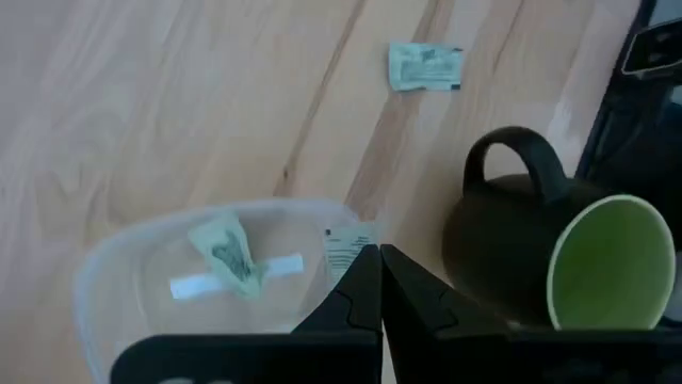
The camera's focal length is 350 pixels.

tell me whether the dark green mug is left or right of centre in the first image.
Right

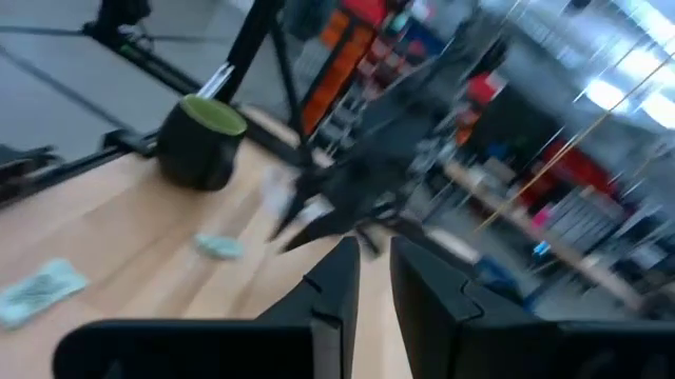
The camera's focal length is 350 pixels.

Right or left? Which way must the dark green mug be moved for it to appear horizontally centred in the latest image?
Right

